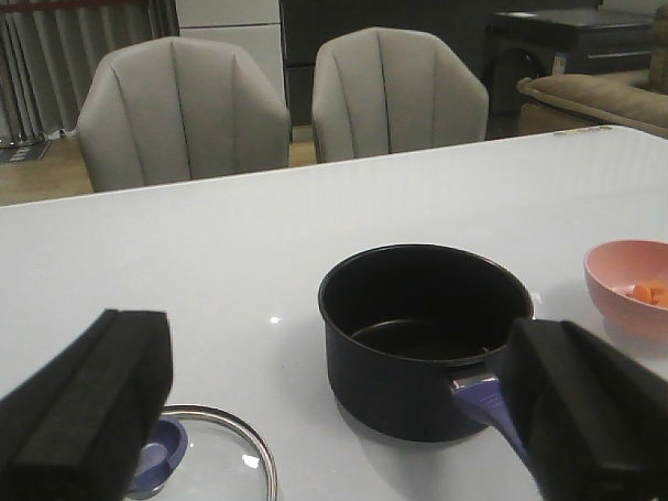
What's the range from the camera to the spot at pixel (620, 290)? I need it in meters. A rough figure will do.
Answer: Approximately 0.56 meters.
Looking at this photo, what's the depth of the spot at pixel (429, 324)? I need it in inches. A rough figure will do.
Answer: Roughly 21 inches from the viewpoint.
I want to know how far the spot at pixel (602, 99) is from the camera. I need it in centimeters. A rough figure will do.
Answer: The camera is 163 centimeters from the spot at pixel (602, 99).
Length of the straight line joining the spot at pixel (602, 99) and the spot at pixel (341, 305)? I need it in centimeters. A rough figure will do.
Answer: ~147 centimeters
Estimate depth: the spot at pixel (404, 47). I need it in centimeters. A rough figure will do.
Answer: Approximately 141 centimeters.
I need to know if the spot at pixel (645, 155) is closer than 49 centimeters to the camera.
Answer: No
